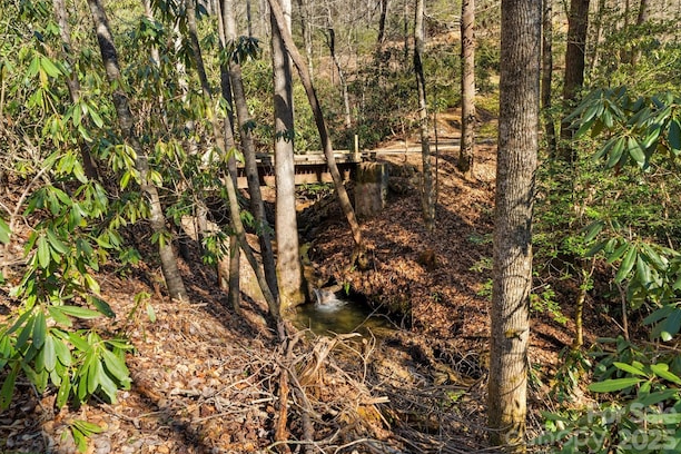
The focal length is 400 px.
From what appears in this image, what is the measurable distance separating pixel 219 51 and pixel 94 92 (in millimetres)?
1635

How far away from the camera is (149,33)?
408cm

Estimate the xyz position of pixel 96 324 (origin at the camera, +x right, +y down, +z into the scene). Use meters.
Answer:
(-2.37, 0.95, 3.93)

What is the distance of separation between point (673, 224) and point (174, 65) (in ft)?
21.4

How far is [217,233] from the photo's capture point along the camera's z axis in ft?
16.1

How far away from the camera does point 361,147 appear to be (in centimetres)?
1741

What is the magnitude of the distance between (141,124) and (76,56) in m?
0.95

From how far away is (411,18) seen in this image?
22.8 m

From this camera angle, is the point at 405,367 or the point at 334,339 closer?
the point at 334,339

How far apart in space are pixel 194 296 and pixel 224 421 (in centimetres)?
407

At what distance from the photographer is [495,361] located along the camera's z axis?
136 inches

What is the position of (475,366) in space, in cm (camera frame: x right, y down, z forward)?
(227, 235, 672)

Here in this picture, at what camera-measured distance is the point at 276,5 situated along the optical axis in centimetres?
696

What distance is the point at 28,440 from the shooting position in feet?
8.24

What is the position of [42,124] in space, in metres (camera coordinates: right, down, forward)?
(-3.40, -1.18, 4.67)

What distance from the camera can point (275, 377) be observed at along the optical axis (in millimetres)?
3441

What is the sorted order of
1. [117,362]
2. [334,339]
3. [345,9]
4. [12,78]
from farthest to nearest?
1. [345,9]
2. [12,78]
3. [334,339]
4. [117,362]

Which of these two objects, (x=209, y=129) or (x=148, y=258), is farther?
(x=148, y=258)

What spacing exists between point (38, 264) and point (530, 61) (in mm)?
3393

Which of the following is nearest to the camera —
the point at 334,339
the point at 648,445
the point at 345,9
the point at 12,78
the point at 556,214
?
the point at 648,445

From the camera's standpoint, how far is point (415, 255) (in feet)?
32.9

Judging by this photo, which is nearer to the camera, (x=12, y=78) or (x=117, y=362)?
(x=117, y=362)

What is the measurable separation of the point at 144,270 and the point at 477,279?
6.65 metres
